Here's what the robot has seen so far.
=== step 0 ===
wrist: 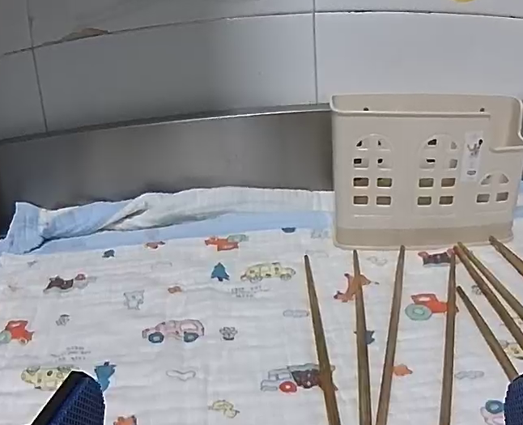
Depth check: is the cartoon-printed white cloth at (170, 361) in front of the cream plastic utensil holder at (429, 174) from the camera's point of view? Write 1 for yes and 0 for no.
1

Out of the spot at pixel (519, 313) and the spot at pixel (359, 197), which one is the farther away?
The spot at pixel (359, 197)

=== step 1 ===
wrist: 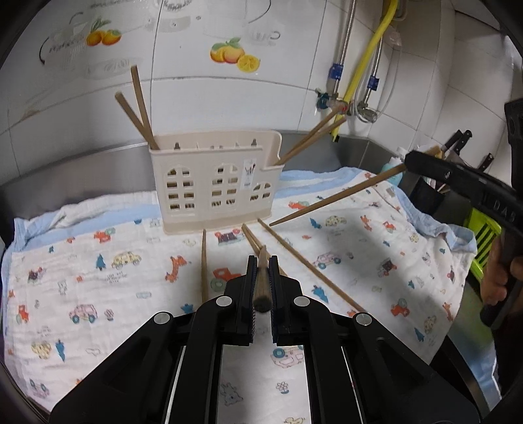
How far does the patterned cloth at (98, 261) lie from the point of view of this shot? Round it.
9 inches

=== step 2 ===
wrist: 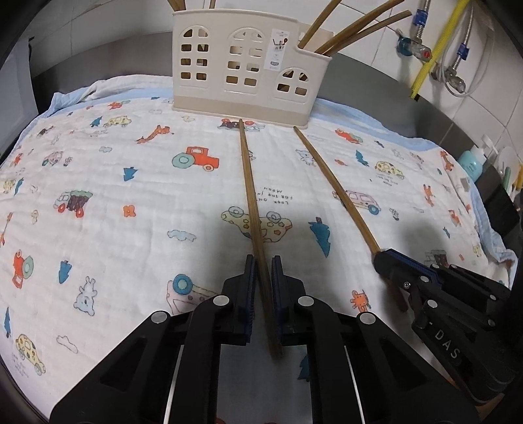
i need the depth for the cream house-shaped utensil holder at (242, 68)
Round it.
7 inches

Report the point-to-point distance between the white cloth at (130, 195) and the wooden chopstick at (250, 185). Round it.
4 inches

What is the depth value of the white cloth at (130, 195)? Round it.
6 inches

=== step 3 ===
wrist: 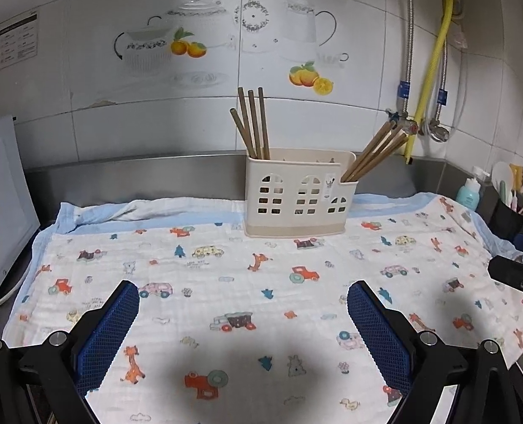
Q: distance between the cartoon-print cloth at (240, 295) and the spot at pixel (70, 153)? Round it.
17 inches

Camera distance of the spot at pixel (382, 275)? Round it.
15 inches

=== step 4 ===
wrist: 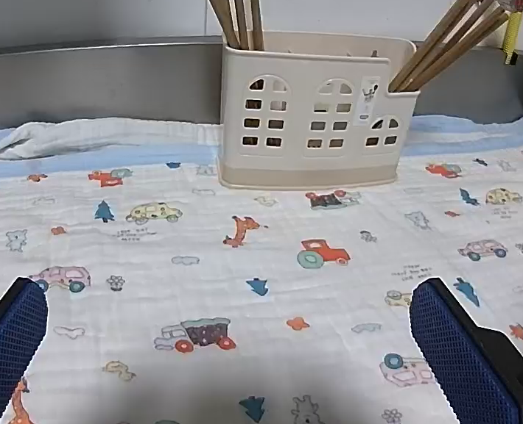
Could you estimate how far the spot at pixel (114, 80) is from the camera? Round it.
18 inches

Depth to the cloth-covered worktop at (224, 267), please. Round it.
14 inches

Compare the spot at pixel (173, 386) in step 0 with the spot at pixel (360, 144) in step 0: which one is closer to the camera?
The spot at pixel (173, 386) in step 0

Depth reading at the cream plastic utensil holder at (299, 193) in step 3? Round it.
16 inches

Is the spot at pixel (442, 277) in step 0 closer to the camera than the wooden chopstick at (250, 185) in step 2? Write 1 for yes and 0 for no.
0

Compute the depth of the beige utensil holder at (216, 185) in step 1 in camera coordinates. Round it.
11 inches

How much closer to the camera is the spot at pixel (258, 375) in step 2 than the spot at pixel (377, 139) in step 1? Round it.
20 inches

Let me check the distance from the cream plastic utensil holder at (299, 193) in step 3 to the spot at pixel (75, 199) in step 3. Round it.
18 inches

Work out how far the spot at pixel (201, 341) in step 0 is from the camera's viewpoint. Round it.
15 inches

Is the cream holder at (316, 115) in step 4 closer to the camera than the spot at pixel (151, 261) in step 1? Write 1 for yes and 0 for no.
0

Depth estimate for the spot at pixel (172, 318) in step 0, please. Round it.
16 inches

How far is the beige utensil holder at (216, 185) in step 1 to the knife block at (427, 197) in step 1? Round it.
22 inches

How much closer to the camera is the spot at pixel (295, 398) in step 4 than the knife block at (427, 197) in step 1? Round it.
7 inches

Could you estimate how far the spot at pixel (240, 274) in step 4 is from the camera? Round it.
14 inches

